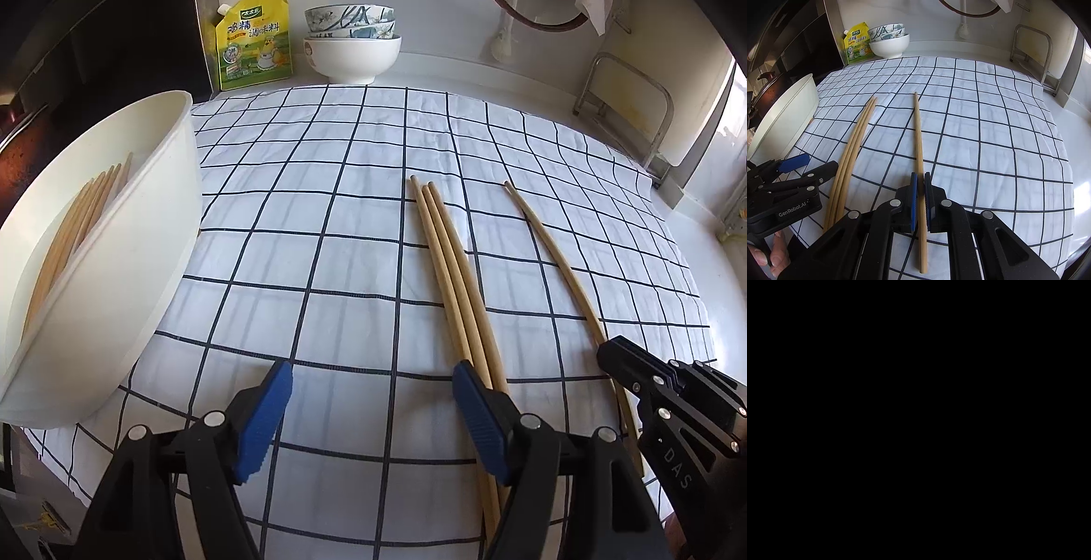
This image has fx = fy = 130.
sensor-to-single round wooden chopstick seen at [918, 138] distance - 15.6cm
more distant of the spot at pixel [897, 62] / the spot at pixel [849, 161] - The spot at pixel [897, 62]
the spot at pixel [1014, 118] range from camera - 16.3cm
